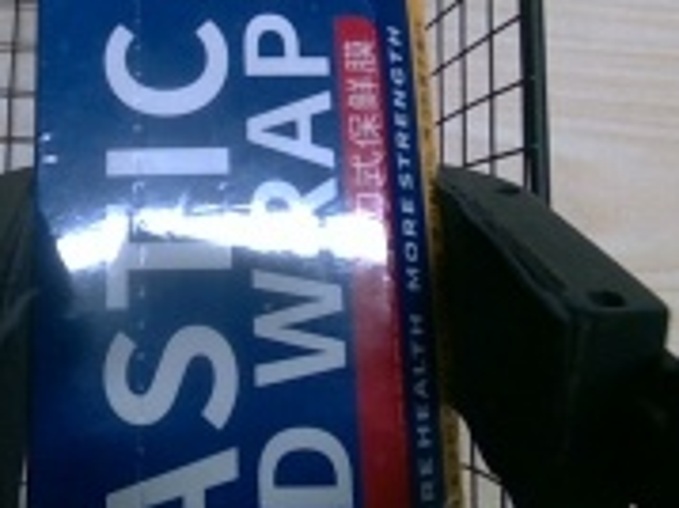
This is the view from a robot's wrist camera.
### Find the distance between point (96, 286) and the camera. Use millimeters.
75 mm

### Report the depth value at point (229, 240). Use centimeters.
7.8 cm

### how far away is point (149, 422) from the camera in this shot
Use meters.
0.074 m

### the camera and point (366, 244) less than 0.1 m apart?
yes

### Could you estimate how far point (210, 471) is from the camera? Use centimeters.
7.4 cm

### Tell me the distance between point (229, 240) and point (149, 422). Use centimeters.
1.8 cm

